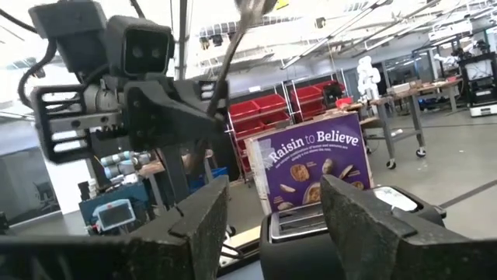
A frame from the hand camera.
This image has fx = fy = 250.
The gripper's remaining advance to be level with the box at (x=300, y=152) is 0.32 m.
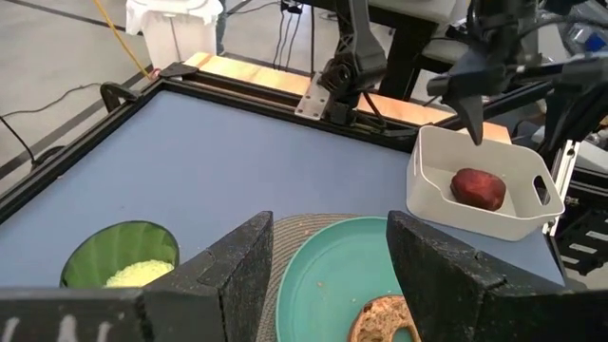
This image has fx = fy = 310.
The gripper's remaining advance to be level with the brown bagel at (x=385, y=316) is 0.16 m.
